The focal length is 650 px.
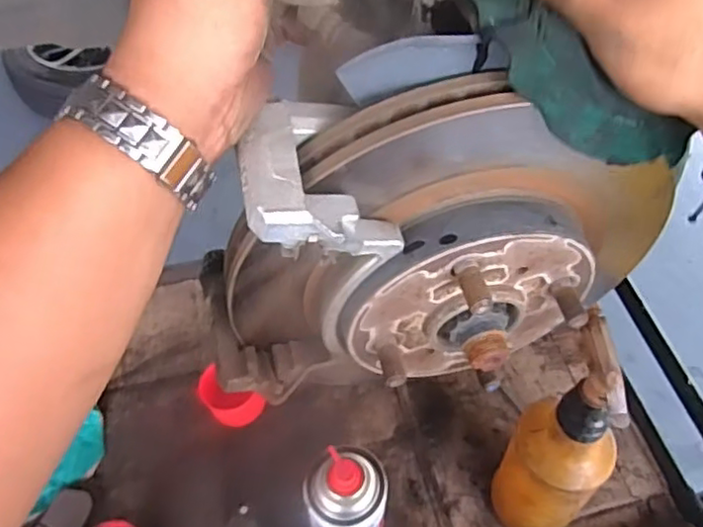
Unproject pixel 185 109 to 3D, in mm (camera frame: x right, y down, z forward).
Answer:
(-62, -58, 242)

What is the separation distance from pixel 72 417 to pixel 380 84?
18.3cm

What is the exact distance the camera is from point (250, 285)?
1.068 ft

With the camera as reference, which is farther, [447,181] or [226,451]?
[226,451]

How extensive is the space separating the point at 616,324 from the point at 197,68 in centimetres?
74.8

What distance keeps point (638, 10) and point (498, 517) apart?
580 mm

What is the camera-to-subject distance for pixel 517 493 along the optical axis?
61.4 cm

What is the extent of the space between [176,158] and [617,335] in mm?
744

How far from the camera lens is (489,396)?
0.772 metres

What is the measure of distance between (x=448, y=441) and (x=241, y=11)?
61.4 cm

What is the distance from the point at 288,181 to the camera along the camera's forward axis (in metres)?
0.265

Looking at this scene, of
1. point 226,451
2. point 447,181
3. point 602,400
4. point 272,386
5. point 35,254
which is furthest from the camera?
point 226,451

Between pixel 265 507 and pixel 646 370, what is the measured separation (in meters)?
0.488

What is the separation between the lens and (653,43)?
228mm

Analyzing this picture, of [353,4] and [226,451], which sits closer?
[353,4]

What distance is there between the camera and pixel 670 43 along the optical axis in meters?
0.224

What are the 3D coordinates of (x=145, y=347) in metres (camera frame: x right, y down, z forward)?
(-0.253, 0.102, 0.818)

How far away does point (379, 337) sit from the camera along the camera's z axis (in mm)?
348

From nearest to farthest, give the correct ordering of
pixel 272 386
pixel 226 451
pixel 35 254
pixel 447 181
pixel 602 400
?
pixel 35 254 < pixel 447 181 < pixel 272 386 < pixel 602 400 < pixel 226 451

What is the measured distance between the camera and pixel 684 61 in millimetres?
226

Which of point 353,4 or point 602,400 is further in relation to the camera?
point 602,400

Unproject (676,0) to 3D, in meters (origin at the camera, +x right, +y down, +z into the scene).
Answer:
(0.114, -0.093, 0.217)

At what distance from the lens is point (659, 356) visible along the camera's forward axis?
31.37 inches
